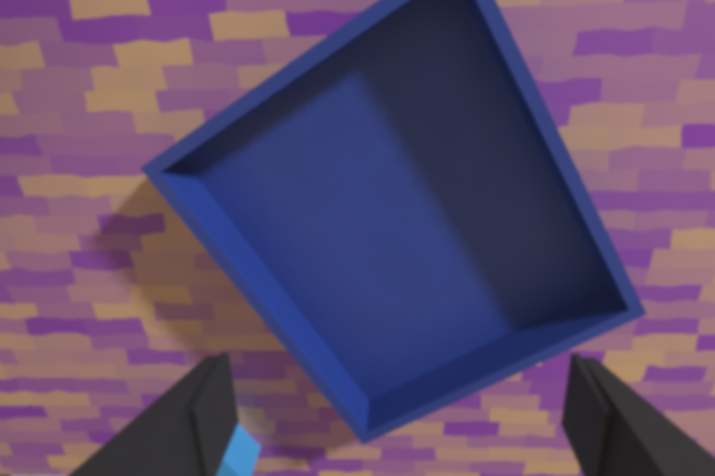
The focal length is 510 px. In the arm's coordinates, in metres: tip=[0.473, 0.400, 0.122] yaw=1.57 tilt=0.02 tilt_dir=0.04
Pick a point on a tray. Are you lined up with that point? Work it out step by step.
Tray: pixel (404, 207)
Going straight down, the gripper lands at: (396, 208)
Error right in the image ~ 0.003 m
Error up in the image ~ 0.001 m
Image right, in the arm's axes = (cos(yaw), sin(yaw)) = (cos(1.57), sin(1.57)) = (0.001, 1.000)
Image up, in the arm's axes = (-sin(yaw), cos(yaw)) = (-1.000, 0.001)
Move = error right * image right + error up * image up = 0.003 * (0.001, 1.000) + 0.001 * (-1.000, 0.001) = (-0.001, 0.003) m
Goal = tip + move = (0.473, 0.400) + (-0.001, 0.003) = (0.472, 0.403) m
Length of the move = sqrt((-0.001)**2 + 0.003**2) = 0.003 m
Lined up (within 0.02 m)? 0.003 < 0.02, so yes
